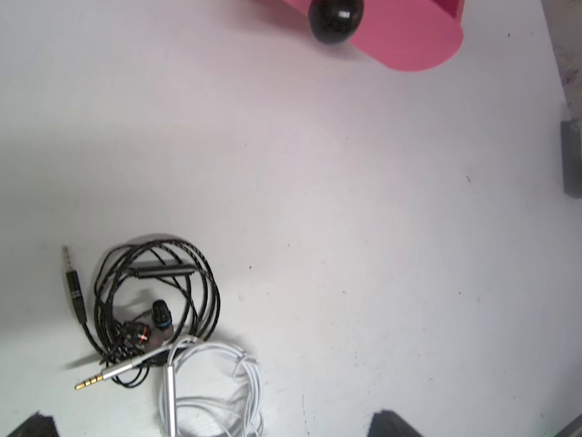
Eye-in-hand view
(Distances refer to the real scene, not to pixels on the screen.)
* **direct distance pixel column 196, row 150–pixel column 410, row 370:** 25.4 centimetres
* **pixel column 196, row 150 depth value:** 22.6 centimetres
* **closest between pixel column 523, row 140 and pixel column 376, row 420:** pixel column 376, row 420
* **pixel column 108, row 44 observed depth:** 20.1 centimetres
